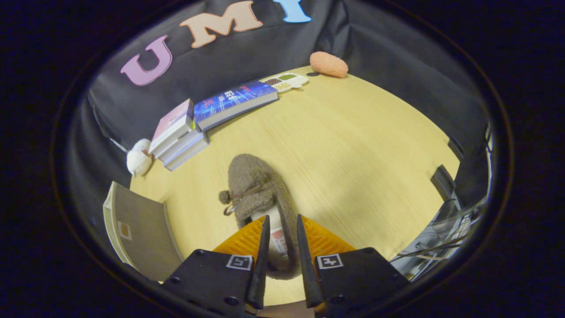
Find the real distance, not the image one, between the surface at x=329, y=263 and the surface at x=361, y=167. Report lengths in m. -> approx. 0.241 m
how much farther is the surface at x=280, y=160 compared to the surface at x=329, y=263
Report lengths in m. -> approx. 0.241 m
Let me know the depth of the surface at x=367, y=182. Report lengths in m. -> approx. 0.238 m
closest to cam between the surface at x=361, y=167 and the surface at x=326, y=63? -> the surface at x=361, y=167
